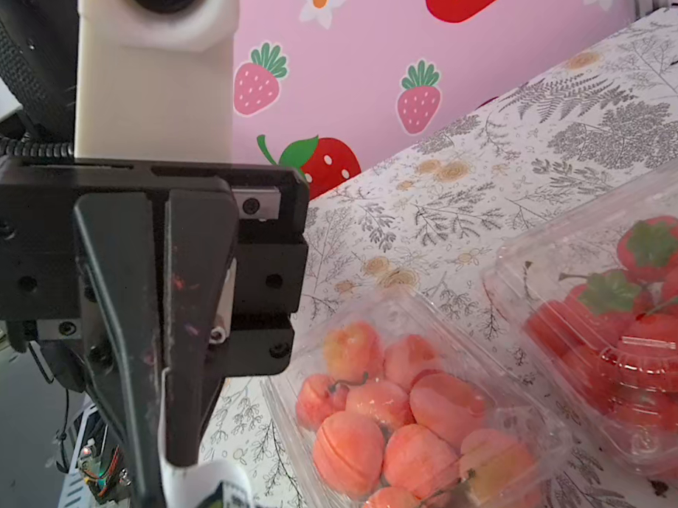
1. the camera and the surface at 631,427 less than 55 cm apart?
yep
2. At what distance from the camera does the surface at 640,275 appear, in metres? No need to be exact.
Roughly 0.33 m.
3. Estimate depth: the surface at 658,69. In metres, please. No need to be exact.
I'd estimate 0.63 m.
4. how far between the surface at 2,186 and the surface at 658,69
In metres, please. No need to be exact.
approx 0.69 m
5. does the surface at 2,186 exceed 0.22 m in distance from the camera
nope
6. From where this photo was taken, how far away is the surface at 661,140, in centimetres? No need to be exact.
Around 53 cm.
